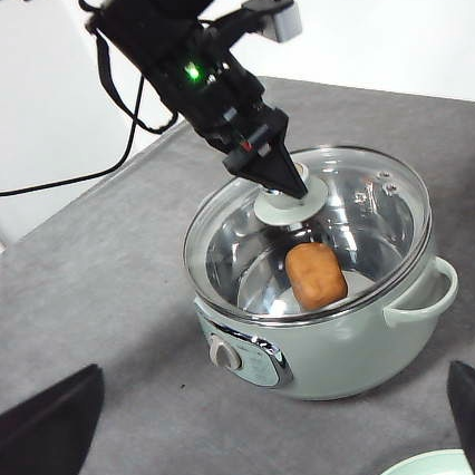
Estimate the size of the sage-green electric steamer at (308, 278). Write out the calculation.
Physical size: about 22.2 cm
Opposite edges: (199, 317), (431, 235)
Size in the image = sqrt((431 - 199)^2 + (317 - 235)^2) = 246 px
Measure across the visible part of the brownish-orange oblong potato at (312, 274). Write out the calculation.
Physical size: about 5.0 cm
Opposite edges: (291, 283), (338, 265)
Size in the image = sqrt((338 - 291)^2 + (283 - 265)^2) = 50 px
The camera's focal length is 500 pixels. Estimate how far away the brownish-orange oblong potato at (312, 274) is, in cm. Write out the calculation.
Distance = focal length * physical size / size in the image = 500 * 5.0 / 50 = 50.0 cm
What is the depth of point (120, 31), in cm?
35.8
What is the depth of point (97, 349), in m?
0.633
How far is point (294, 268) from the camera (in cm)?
51.1
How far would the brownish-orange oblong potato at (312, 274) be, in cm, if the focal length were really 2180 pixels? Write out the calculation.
Distance = focal length * physical size / size in the image = 2180 * 5.0 / 50 = 218.0 cm
